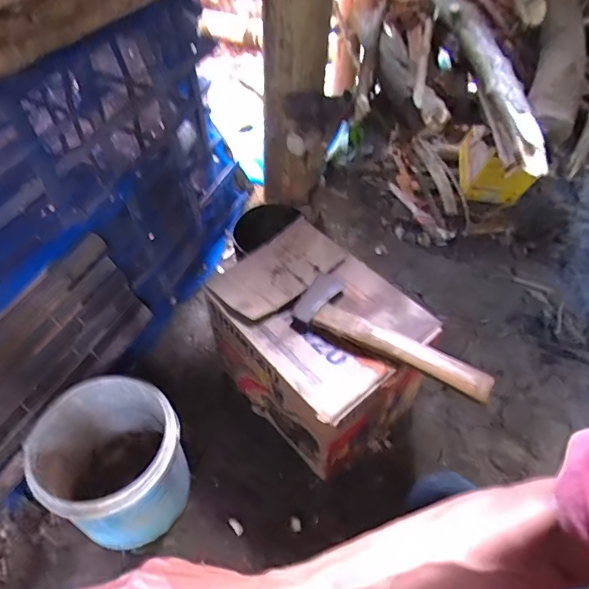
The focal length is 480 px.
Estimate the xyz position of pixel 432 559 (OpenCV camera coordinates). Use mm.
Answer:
(86, 165, 296)

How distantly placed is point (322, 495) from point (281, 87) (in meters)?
0.701

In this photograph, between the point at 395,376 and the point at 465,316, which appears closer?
the point at 395,376

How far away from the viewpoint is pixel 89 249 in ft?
2.283

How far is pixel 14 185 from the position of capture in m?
0.577

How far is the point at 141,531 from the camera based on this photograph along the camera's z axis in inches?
27.22

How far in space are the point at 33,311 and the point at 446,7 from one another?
2.295 ft

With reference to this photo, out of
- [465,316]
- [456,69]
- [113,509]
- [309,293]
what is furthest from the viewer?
[465,316]

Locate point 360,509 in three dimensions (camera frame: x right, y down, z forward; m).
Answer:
(0.103, 0.337, 0.746)

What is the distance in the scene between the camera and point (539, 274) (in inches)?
40.52

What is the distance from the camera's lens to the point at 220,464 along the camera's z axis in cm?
78.4

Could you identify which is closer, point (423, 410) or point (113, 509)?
point (113, 509)

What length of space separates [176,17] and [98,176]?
0.973 ft

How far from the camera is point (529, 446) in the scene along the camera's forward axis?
784 millimetres

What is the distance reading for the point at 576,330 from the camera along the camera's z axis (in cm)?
93.4

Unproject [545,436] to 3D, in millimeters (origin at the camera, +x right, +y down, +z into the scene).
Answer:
(418, 237, 792)

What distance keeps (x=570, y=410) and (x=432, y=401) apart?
0.245m

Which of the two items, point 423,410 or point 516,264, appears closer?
point 423,410

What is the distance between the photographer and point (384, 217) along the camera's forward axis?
3.742 ft

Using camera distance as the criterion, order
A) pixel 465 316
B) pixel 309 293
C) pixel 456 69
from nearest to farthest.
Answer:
pixel 309 293 → pixel 456 69 → pixel 465 316

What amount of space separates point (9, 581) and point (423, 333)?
701 mm

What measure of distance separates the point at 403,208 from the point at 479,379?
66.6 centimetres

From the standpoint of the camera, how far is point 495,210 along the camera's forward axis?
116.9 centimetres
